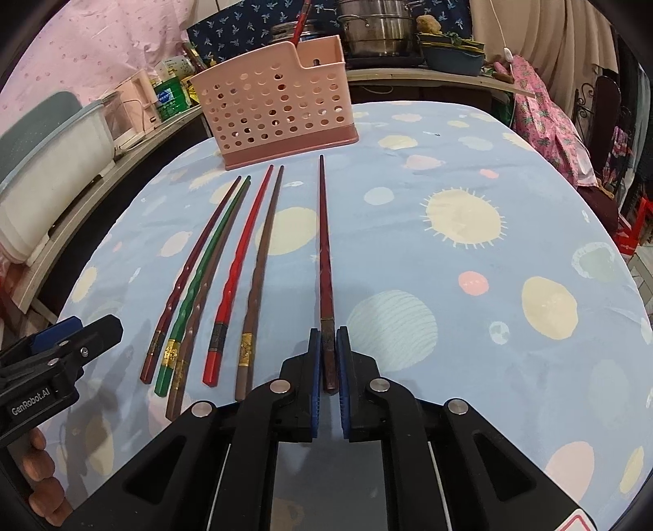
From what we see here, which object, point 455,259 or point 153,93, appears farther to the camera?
point 153,93

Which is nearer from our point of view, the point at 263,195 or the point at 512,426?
the point at 512,426

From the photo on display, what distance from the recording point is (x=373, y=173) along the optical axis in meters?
0.223

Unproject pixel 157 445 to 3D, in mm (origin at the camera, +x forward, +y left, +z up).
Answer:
(46, 47, -47)

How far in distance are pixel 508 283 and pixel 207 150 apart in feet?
1.657

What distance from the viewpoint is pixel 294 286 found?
0.518 ft

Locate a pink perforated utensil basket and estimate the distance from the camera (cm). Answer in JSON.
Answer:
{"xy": [277, 110], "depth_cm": 24.7}

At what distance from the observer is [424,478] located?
1.60 inches

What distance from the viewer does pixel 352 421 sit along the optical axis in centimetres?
6.6

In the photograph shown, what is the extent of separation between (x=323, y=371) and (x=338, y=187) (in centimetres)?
16.1

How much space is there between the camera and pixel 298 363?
9.3 cm

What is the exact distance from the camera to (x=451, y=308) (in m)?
0.127

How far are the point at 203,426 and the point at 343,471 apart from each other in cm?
6.8

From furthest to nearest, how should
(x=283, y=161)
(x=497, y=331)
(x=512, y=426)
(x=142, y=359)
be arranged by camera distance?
(x=283, y=161) → (x=142, y=359) → (x=497, y=331) → (x=512, y=426)

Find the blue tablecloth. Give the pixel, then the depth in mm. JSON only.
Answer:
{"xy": [469, 253], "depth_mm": 146}

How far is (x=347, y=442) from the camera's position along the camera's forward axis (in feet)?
0.315

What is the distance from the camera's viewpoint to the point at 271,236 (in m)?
0.193

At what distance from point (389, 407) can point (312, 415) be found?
0.077 feet

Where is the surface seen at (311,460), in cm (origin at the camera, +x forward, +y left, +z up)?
(9.3, 0.7, -8.5)

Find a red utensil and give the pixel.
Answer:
(300, 24)
